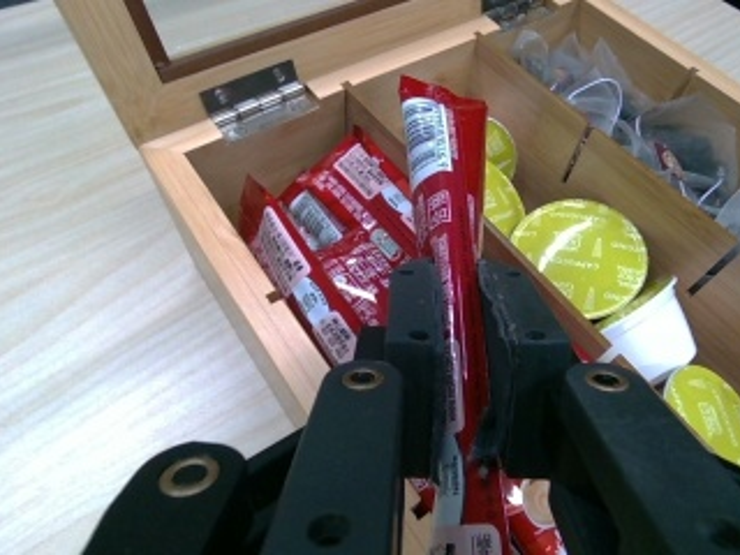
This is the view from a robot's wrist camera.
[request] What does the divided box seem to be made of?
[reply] It seems to be made of light-coloured wood.
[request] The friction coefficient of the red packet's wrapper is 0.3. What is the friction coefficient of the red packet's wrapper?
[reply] The wrapper's friction coefficient is 0.3.
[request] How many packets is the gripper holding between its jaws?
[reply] The gripper is holding one packet.
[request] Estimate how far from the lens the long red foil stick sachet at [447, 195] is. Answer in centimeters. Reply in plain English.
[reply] Measured from the camera, the long red foil stick sachet at [447, 195] is 11 cm away.
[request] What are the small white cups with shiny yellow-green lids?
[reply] They look like single-serve capsules or small sealed cups with foil lids.
